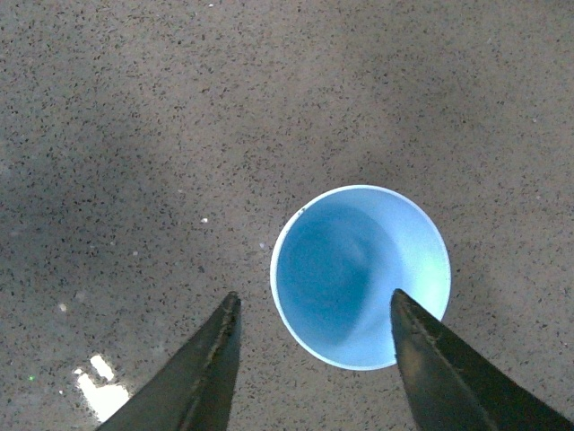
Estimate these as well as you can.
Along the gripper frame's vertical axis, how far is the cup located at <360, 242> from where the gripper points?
5.9 cm down
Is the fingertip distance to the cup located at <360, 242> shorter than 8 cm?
No
